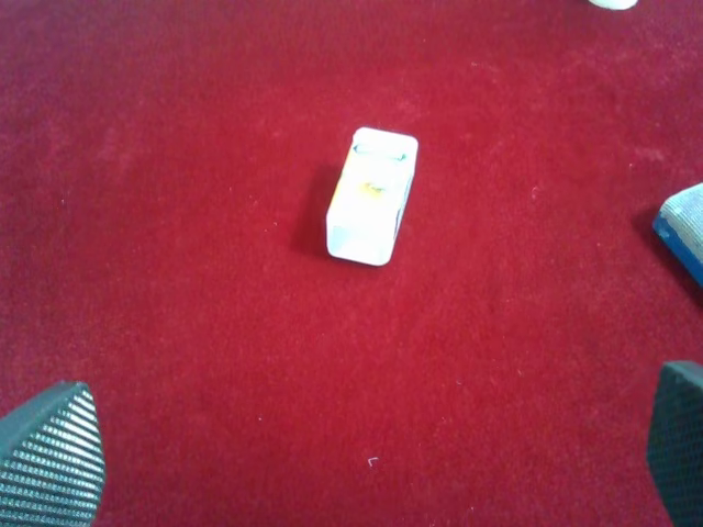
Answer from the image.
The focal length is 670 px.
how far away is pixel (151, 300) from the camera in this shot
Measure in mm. Somewhere near 412 mm.
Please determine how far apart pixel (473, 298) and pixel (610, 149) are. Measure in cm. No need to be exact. Roughly 16 cm.
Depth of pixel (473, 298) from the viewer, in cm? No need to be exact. 41 cm.
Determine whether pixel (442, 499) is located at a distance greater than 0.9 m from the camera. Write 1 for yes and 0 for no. 0
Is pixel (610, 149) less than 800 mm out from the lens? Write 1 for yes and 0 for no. 1
